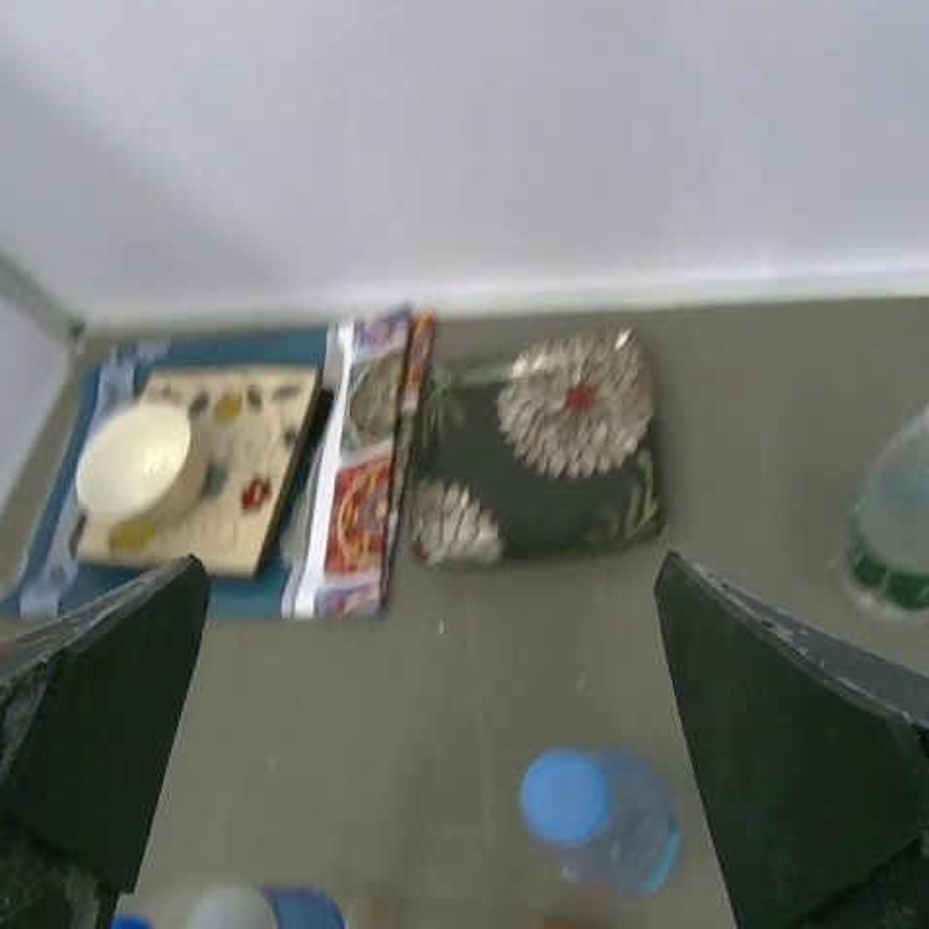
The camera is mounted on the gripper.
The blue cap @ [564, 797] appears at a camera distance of 28.5 centimeters.
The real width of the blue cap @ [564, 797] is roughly 3.3 centimeters.
